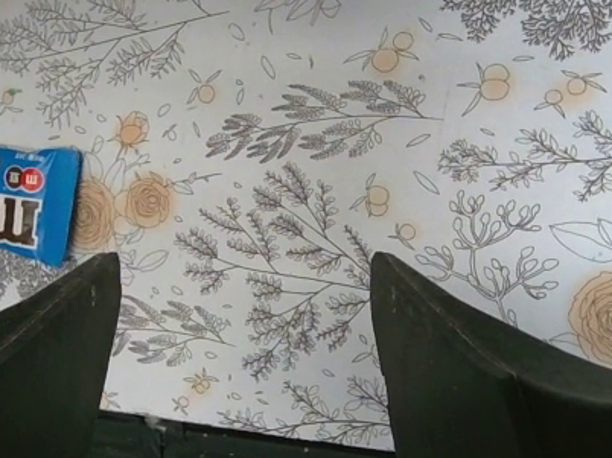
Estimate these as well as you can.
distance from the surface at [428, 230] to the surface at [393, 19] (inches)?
3.7 in.
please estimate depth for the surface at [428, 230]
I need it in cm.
26.4 cm.
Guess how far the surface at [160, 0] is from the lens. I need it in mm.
296 mm.
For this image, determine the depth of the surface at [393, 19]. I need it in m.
0.261 m.
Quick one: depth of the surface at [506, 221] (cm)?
25.5 cm.
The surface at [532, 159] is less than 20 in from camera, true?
Yes.
